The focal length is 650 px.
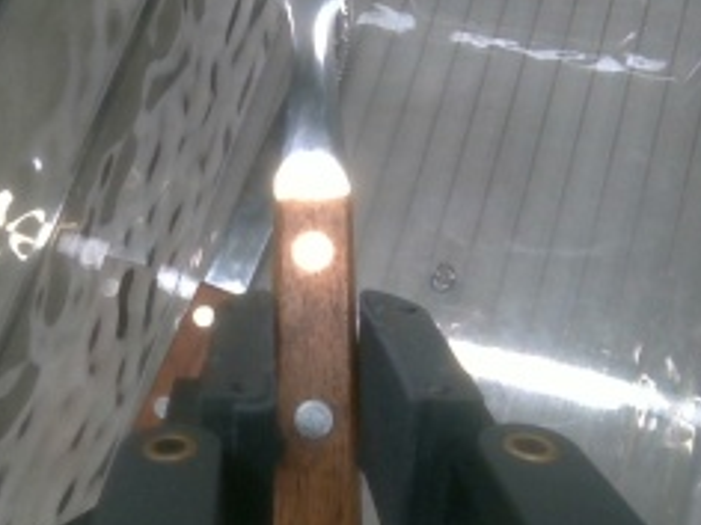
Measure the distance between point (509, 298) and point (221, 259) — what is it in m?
0.084

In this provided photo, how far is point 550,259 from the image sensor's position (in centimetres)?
19.4

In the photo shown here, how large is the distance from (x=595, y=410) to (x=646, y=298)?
0.035 metres

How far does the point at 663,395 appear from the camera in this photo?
0.181 metres

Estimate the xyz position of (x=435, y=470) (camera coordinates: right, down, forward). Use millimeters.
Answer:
(9, 23, 72)

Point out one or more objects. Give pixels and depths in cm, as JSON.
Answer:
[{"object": "fork", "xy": [313, 390], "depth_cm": 8.7}]

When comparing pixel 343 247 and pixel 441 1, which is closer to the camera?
pixel 343 247

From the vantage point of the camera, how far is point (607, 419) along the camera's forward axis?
0.588 ft

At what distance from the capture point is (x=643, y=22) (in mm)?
218

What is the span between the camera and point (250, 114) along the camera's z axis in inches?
8.22

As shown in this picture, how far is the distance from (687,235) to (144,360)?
0.521 feet

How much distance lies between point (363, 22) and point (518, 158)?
6.8cm

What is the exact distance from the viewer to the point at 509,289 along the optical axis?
191 mm

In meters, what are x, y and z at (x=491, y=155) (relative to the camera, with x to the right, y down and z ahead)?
(0.041, -0.032, 0.204)

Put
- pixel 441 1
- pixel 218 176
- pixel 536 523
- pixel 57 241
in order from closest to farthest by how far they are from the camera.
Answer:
pixel 536 523
pixel 57 241
pixel 218 176
pixel 441 1

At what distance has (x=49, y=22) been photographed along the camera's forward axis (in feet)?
0.500

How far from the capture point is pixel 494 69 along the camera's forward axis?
0.214 meters

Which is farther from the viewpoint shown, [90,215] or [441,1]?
[441,1]
